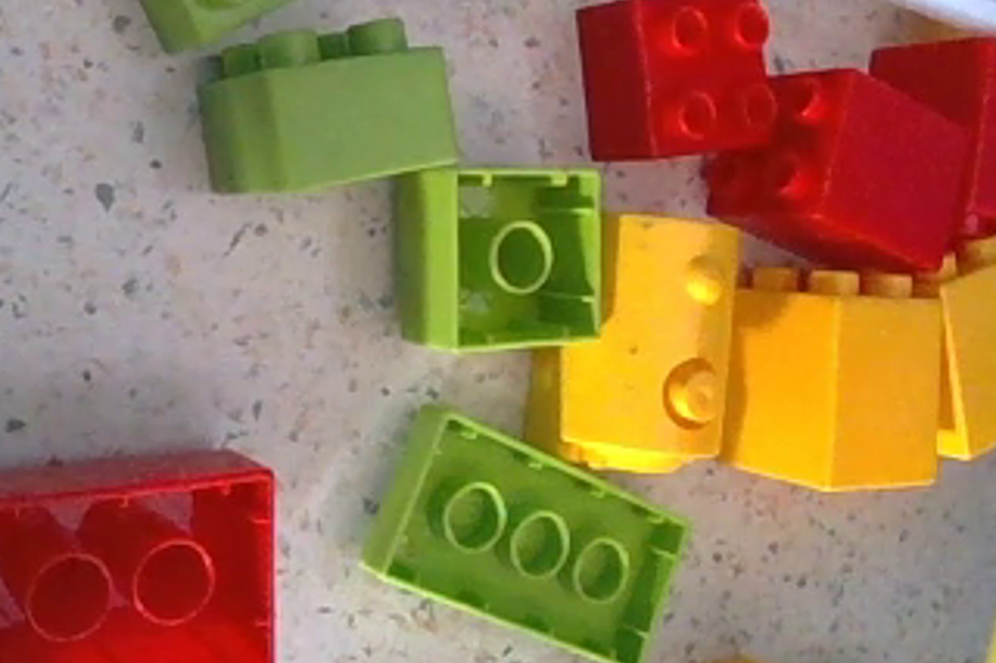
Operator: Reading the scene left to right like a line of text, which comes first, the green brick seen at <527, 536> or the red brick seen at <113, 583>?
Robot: the red brick
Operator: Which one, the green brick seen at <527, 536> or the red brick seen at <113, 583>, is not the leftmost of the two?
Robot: the green brick
